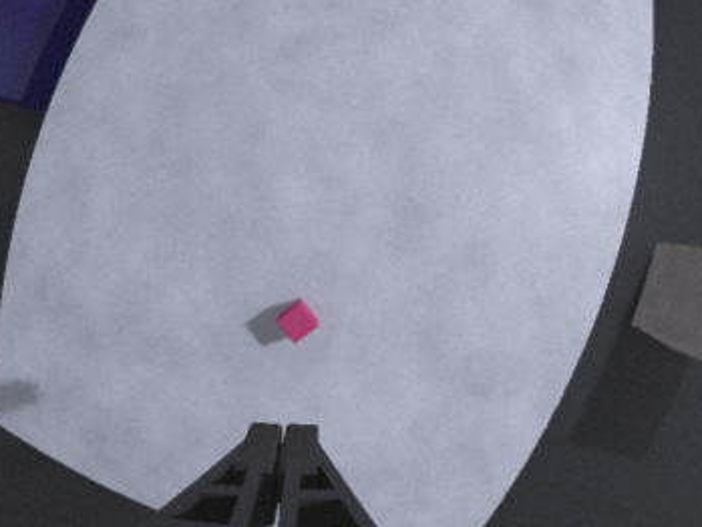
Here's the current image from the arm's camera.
how far is point x=548, y=463 from the block at x=298, y=320 in real life

approx. 1548 mm

how far is point x=684, y=481 from point x=467, y=499 in real life

approx. 2412 mm

how far is point x=540, y=391 from point x=200, y=139 in real life

approx. 377 mm

how far is point x=558, y=161 from point x=361, y=487 in real life

approx. 350 mm

From where this photo was taken, how far away is the block at x=298, y=320?

approx. 285 mm

Does the camera see point x=467, y=499 from a shorter distance than point x=684, y=481?

yep

camera to point x=200, y=139 distance pls

approx. 288 mm

